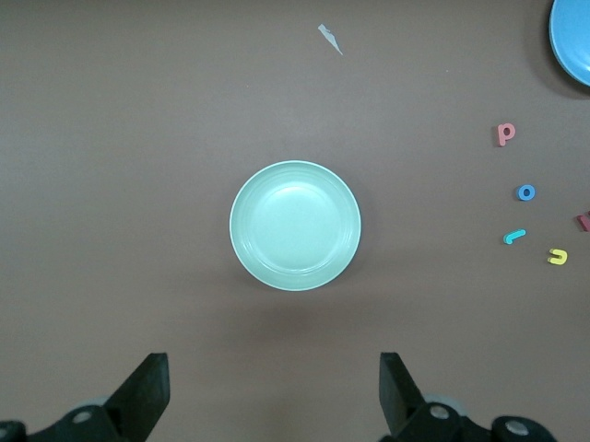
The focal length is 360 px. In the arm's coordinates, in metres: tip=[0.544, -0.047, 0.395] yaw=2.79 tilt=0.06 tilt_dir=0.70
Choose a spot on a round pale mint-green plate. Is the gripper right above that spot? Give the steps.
Round pale mint-green plate: at (296, 215)
Where the gripper would land: (298, 229)
Gap right in the image ≈ -0.004 m
Gap up in the image ≈ 0.022 m
Image right, in the arm's axes = (cos(yaw), sin(yaw)) = (cos(2.79), sin(2.79)) = (-0.939, 0.344)
Image up, in the arm's axes = (-sin(yaw), cos(yaw)) = (-0.344, -0.939)
Move = gap right × image right + gap up × image up = -0.004 × (-0.939, 0.344) + 0.022 × (-0.344, -0.939) = (-0.004, -0.022) m
New position = tip + move = (0.544, -0.047) + (-0.004, -0.022) = (0.540, -0.069) m
Length of the move = √((-0.004)² + (-0.022)²) = 0.022 m
Lined up (within 0.02 m)? 0.022 ≥ 0.02, so no
